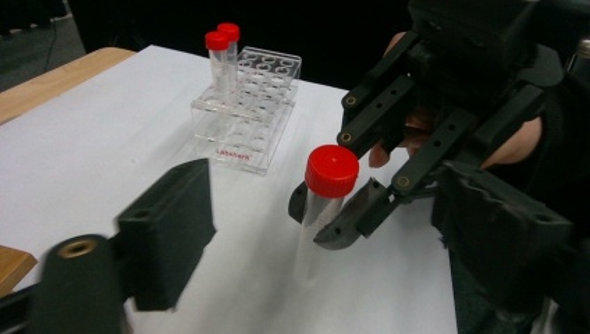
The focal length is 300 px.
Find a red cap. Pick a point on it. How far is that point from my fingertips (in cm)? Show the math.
Where the fingertips would meet: at (320, 187), depth ≈ 11.4 cm
Red cap: at (333, 163), depth ≈ 12.3 cm
Forward = object depth − fingertip depth = 12.3 − 11.4 = 0.9 cm
Right of the fingertips ≈ 0.6 cm
Down from the fingertips ≈ -0.9 cm
Straight-line distance = √(forward² + right² + down²) = √(0.9² + 0.6² + (-0.9)²) = 1.4 cm
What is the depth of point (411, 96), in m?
0.165
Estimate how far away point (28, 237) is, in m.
0.247
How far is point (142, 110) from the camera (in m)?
0.396
